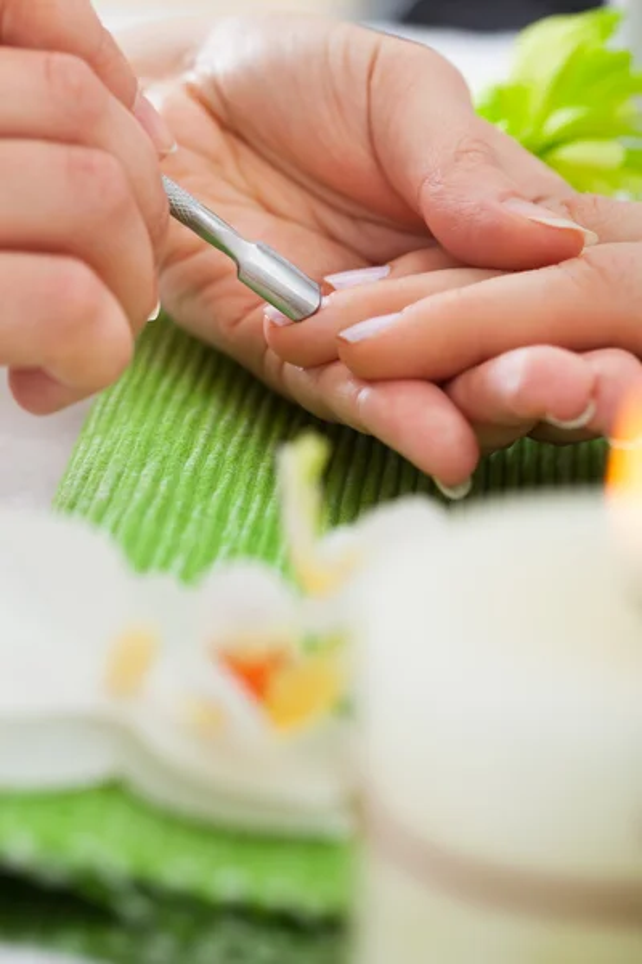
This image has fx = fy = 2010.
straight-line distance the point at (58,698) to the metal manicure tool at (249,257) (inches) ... 7.3
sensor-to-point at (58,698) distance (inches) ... 15.8
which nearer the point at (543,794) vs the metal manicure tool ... point at (543,794)
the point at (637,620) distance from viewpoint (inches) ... 13.9
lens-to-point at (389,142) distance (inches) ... 23.4
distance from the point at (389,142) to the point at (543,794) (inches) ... 11.5
